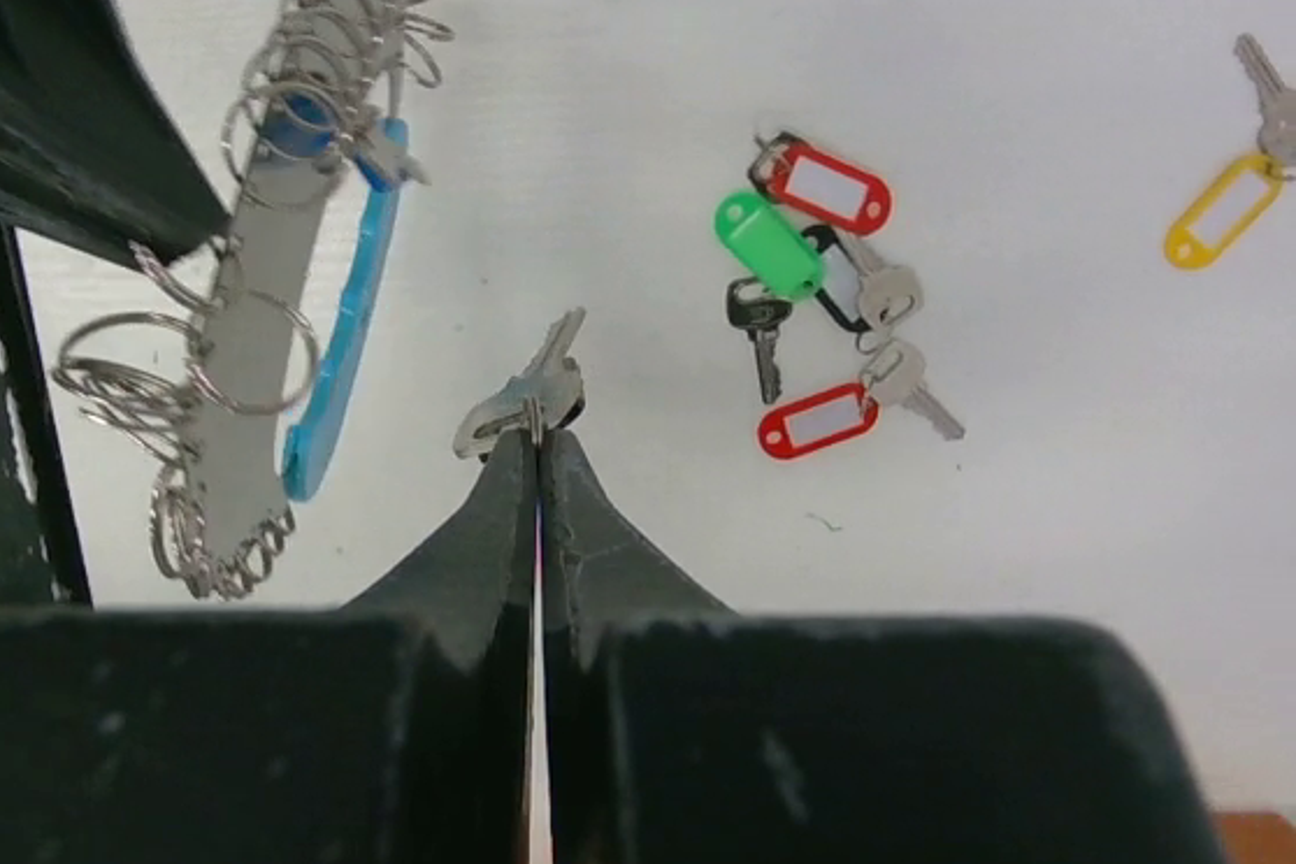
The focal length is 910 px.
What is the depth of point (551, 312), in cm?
34.5
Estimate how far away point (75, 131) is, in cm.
11.9
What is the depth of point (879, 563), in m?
0.380
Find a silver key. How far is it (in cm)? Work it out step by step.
Pixel: (1278, 98)
Endpoints: (1259, 46), (1287, 165)
Apparent size = sqrt((1287 - 1259)^2 + (165 - 46)^2) = 122 px
Actual size: about 4.6 cm
Distance = focal length * actual size / apparent size = 910 * 4.6 / 122 = 34.3 cm
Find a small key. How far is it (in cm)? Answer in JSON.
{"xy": [756, 312], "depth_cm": 34.5}
